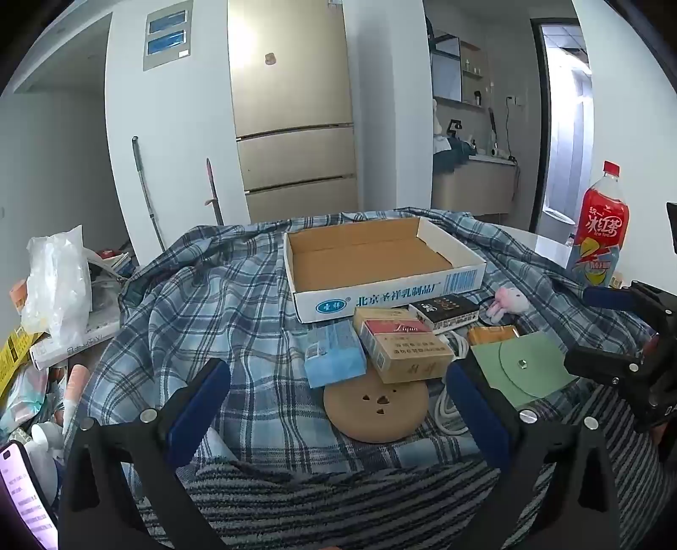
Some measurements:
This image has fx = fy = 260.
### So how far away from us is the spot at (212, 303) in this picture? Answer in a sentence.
The estimated depth of the spot at (212, 303) from the camera is 31.9 cm.

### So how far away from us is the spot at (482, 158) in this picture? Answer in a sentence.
The estimated depth of the spot at (482, 158) from the camera is 133.2 cm.

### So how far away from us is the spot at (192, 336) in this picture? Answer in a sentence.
The estimated depth of the spot at (192, 336) from the camera is 26.6 cm.

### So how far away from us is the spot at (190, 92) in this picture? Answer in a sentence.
The estimated depth of the spot at (190, 92) from the camera is 103.3 cm.

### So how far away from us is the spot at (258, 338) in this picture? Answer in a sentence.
The estimated depth of the spot at (258, 338) from the camera is 26.1 cm.

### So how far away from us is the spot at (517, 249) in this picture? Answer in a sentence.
The estimated depth of the spot at (517, 249) from the camera is 37.1 cm.

